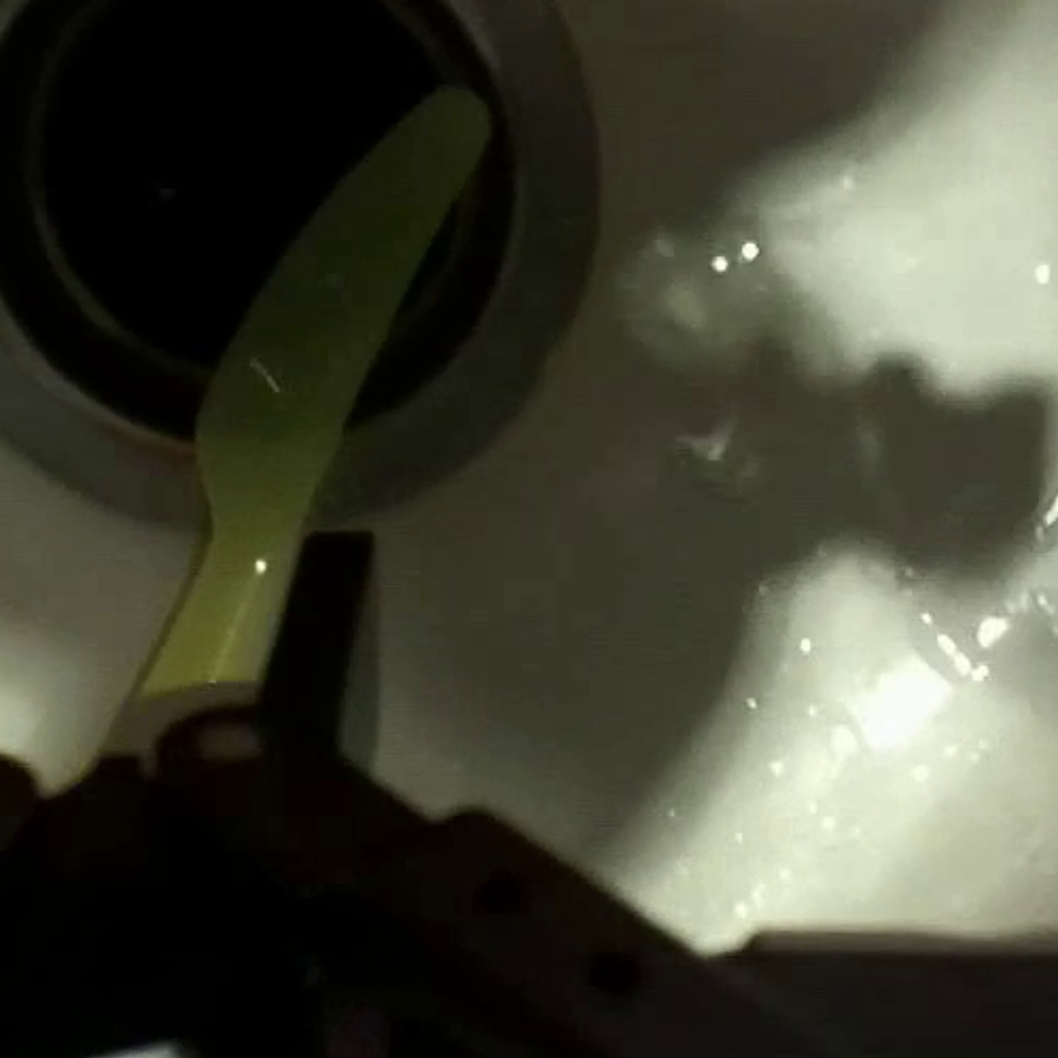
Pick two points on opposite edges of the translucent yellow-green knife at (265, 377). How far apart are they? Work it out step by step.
Physical size ≈ 2.3 cm
Endpoints: (220, 358), (349, 413)
Size in the image = √((349 - 220)² + (413 - 358)²) = 140 px
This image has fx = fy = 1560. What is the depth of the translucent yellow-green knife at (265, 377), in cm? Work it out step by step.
Distance = focal length · physical size / size in the image = 1560 · 2.3 / 140 = 25.6 cm
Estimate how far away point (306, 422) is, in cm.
25.3
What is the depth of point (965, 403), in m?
0.26
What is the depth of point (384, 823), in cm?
10.0
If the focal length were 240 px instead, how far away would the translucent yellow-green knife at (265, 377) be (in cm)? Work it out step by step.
Distance = focal length · physical size / size in the image = 240 · 2.3 / 140 = 3.9 cm
